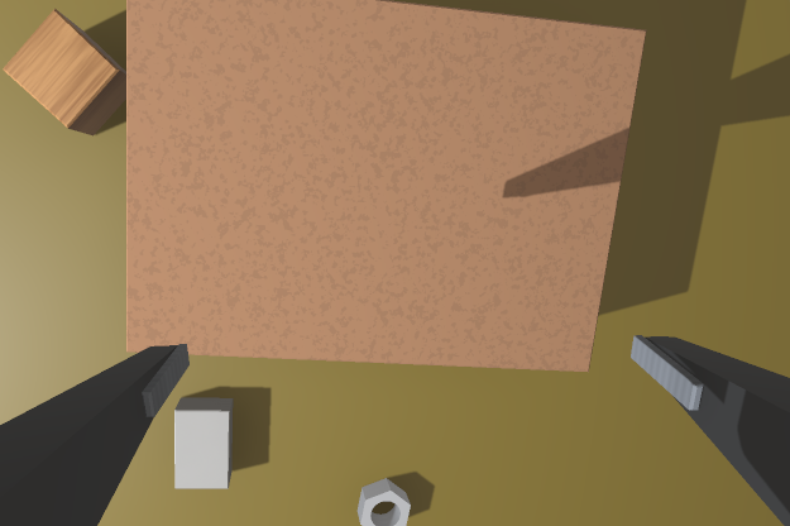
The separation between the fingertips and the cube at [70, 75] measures 190 mm.
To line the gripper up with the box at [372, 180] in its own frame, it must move 29 mm up.
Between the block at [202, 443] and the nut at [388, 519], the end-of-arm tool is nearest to the block.
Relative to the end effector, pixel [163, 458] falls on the left.
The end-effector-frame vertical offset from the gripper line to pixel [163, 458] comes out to 123 mm down.
